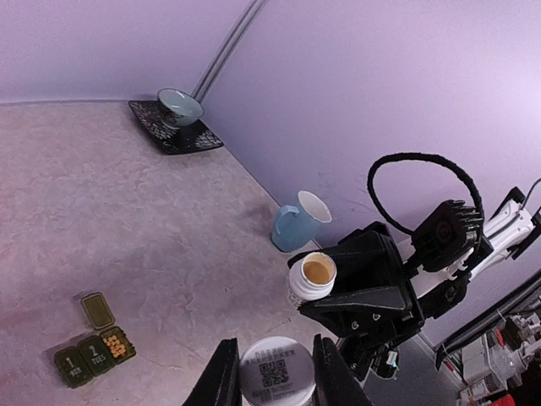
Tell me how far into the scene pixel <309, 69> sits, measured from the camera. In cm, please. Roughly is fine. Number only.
70
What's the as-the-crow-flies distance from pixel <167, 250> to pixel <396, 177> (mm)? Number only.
519
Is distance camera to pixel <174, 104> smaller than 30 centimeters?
no
